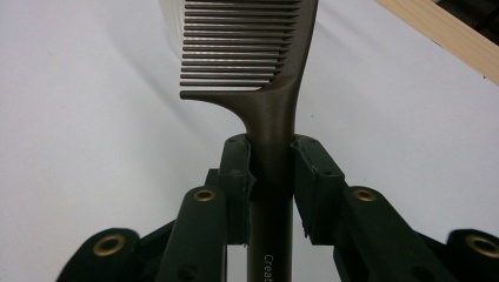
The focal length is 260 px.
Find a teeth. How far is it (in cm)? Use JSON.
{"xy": [238, 31], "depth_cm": 7.9}
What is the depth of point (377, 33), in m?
0.26
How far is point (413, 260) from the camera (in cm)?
4.6
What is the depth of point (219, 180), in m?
0.07
